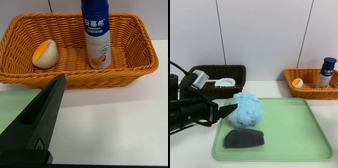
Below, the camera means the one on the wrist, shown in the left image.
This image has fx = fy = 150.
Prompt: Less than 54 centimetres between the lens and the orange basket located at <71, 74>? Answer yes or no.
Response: yes

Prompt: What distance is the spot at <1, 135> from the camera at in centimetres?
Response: 7.7

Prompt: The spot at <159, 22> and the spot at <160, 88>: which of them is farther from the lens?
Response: spot at <159, 22>

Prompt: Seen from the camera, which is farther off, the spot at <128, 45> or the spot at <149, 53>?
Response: spot at <128, 45>

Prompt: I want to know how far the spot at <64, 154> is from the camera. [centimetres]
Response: 27.6

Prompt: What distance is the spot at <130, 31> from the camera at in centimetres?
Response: 37.9

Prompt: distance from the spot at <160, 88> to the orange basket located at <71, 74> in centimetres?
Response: 22.2

